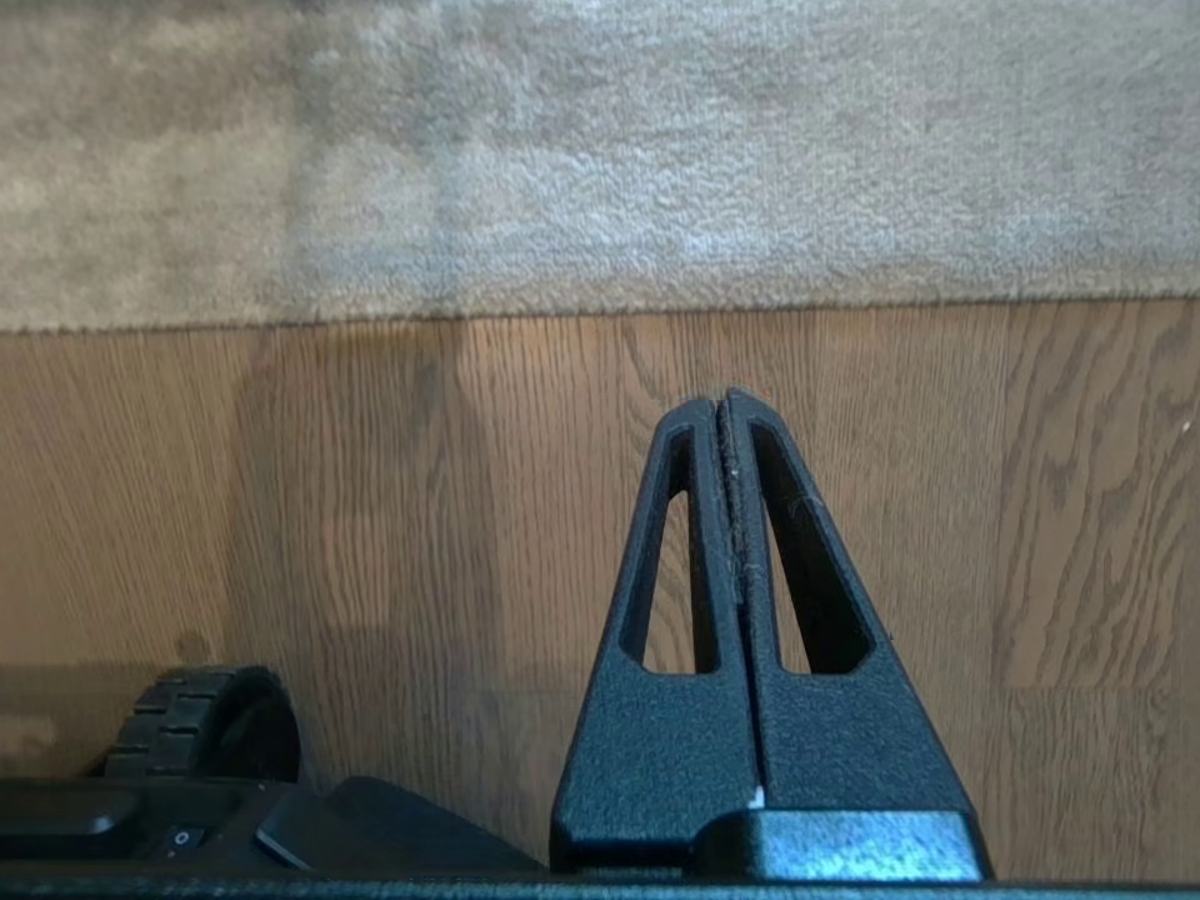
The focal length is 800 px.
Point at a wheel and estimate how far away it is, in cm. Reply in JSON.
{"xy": [208, 729], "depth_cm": 49.2}
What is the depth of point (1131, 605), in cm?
55.0
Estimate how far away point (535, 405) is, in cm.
54.8
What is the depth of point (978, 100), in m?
0.490
